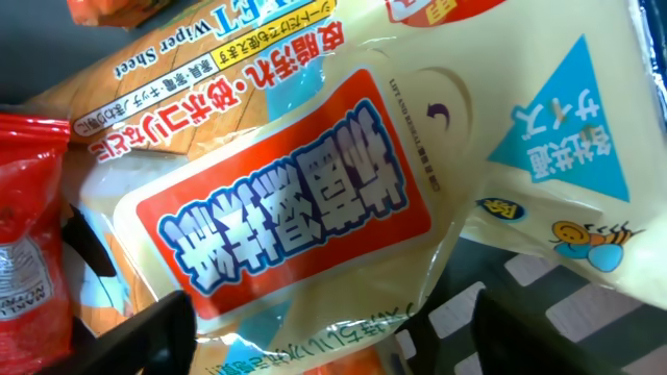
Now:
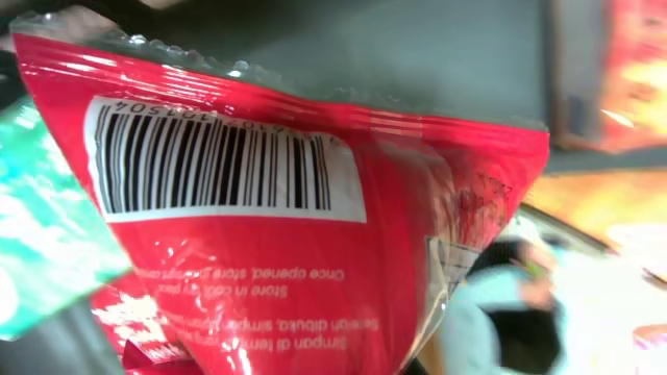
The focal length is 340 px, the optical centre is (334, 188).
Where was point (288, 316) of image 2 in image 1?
moved
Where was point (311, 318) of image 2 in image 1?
moved
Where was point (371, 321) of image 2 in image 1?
moved
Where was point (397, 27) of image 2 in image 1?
out of view
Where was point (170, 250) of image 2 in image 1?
out of view
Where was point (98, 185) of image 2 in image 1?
out of view
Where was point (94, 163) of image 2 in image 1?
out of view
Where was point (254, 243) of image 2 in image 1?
out of view
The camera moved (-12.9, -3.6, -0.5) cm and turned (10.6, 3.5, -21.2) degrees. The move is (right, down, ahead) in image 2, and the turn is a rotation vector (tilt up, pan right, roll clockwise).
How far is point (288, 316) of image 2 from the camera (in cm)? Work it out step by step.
Match in image 1: it moved, so can't triangulate
Depth ≈ 5.7 cm
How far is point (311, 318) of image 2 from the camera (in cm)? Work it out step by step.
Match in image 1: it moved, so can't triangulate
Depth ≈ 5.8 cm
